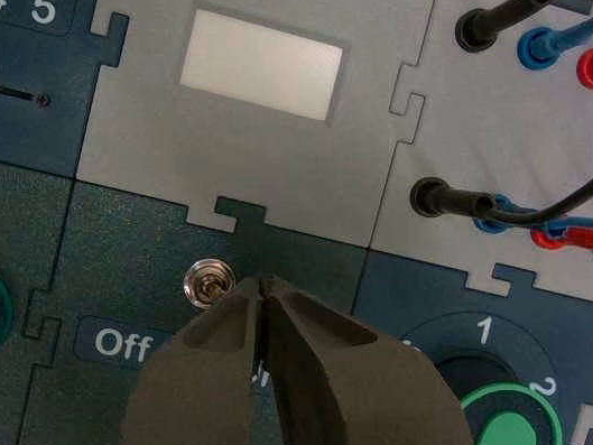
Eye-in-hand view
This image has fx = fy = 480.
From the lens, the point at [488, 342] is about 18.1 centimetres away.
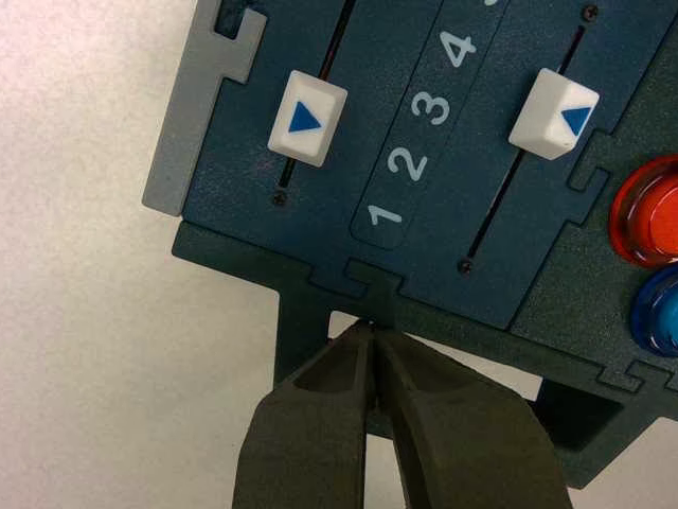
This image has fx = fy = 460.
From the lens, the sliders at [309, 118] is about 10.3 centimetres away.
